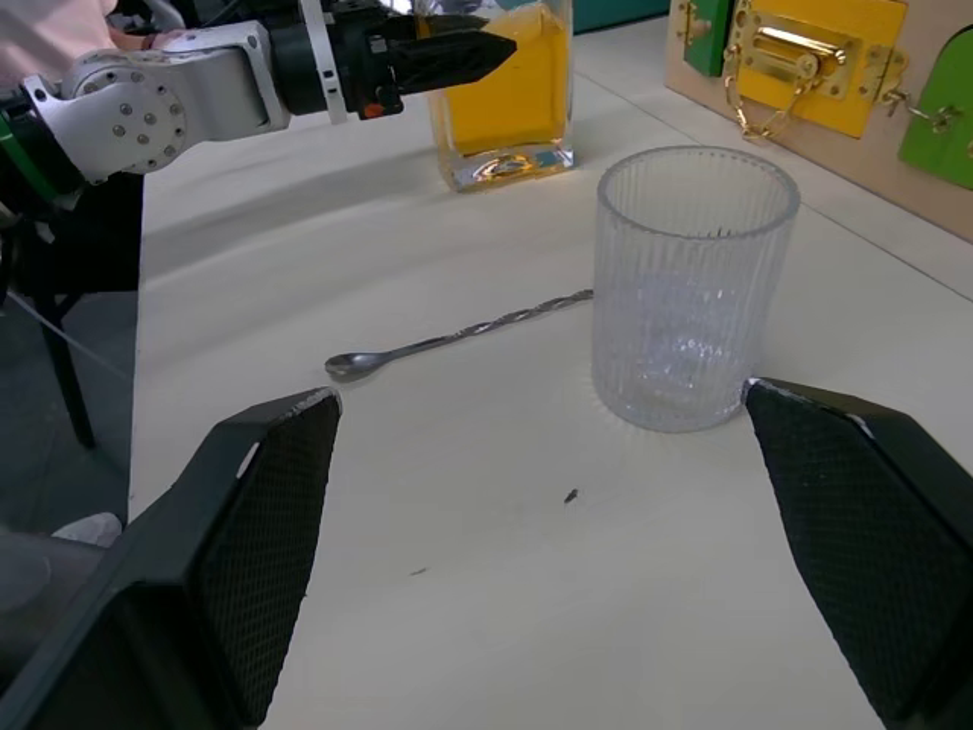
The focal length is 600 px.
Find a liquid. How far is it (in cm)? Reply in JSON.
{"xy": [502, 125], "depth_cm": 38.8}
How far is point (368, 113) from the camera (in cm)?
34.6
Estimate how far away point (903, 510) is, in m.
0.066
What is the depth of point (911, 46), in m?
0.317
